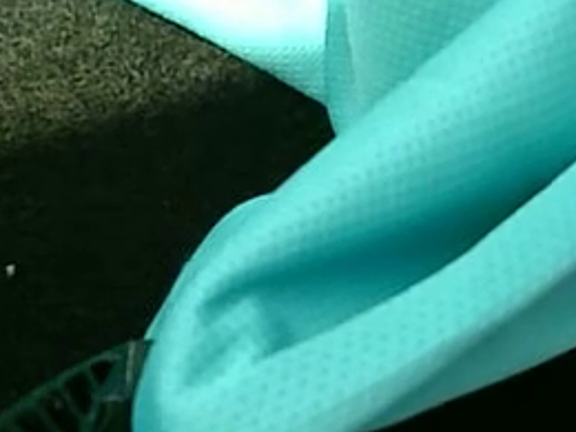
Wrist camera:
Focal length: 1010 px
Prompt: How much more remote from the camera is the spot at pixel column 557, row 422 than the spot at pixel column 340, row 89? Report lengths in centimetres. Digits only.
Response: 2.7

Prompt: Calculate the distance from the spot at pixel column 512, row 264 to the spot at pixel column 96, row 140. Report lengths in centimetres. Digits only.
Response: 9.3

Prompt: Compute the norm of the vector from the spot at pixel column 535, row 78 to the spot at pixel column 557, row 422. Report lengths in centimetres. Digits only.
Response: 8.4

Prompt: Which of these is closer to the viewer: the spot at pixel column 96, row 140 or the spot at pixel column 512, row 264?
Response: spot at pixel column 512, row 264

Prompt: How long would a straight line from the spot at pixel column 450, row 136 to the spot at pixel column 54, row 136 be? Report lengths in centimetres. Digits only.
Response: 8.4

